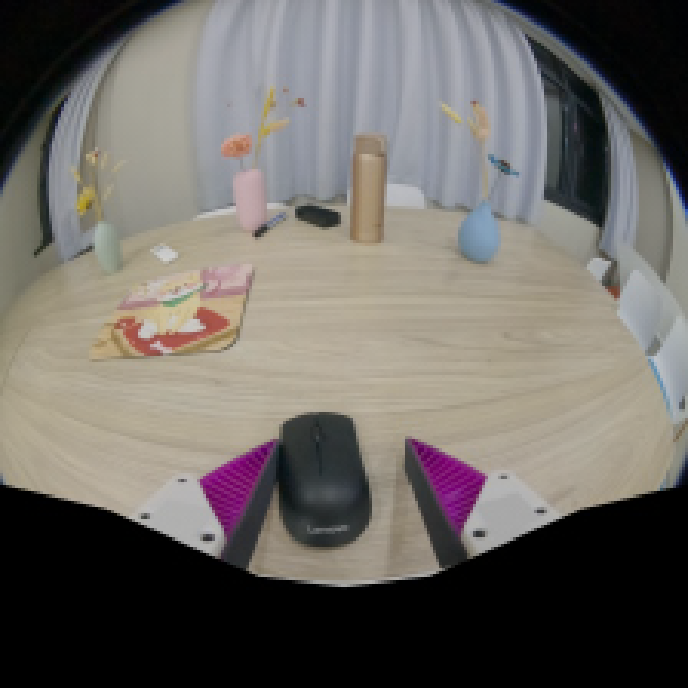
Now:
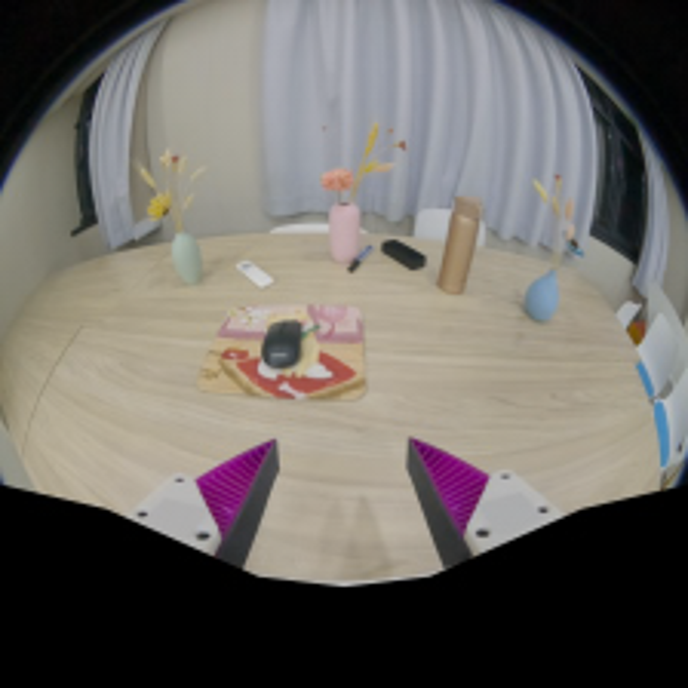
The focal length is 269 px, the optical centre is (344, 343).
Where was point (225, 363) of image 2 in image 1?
[115, 332]
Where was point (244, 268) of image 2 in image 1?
[156, 250]
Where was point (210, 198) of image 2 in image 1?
[149, 201]
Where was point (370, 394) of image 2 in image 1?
[240, 343]
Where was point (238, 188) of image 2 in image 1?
[173, 188]
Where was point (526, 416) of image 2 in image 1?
[466, 358]
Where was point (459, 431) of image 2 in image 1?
[356, 379]
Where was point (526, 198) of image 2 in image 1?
[468, 163]
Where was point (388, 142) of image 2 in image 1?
[315, 122]
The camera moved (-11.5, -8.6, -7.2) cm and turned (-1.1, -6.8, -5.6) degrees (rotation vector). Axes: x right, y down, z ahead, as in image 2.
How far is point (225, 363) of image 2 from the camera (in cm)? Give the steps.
Same point in image 1: (115, 332)
Lens distortion: too large to triangulate
Estimated depth ≈ 39.7 cm
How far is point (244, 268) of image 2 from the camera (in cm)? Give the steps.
Same point in image 1: (156, 250)
Lens distortion: too large to triangulate
Estimated depth ≈ 60.6 cm
